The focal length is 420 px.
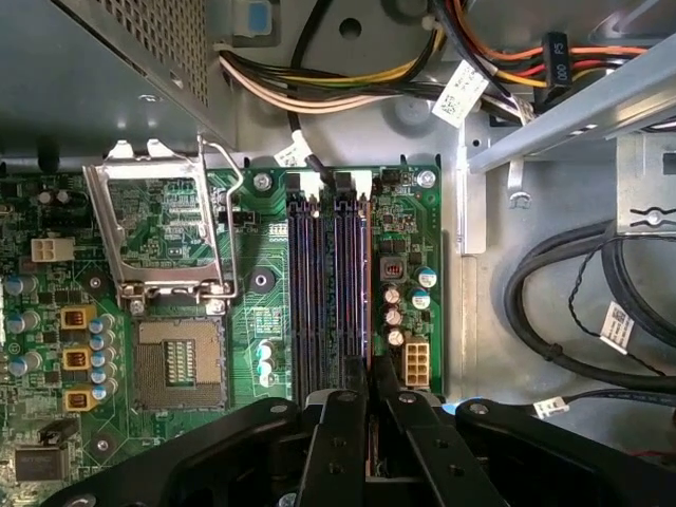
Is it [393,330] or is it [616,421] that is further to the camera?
[616,421]

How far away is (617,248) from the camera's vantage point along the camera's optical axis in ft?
0.557

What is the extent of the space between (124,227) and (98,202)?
0.069 feet

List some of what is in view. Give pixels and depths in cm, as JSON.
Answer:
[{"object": "ram", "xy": [364, 295], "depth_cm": 17.1}, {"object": "open CPU socket", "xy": [181, 364], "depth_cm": 18.6}]

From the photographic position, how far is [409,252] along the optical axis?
0.184 metres

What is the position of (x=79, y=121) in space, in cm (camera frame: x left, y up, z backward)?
(8.6, 4.5, -13.7)

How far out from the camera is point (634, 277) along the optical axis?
19.5 cm

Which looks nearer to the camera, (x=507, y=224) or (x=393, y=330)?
(x=393, y=330)

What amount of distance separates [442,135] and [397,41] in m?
0.047

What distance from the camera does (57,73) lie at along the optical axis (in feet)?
0.321

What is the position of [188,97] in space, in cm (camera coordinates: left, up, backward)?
(4.8, 5.1, -13.2)

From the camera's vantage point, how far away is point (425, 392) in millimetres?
129

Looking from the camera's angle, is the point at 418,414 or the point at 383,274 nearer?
the point at 418,414

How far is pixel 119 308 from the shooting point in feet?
0.597

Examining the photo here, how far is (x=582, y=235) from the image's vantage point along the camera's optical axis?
18.6cm

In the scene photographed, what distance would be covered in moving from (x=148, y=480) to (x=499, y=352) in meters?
0.168

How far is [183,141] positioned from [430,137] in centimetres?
10.8

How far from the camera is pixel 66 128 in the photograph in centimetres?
14.6
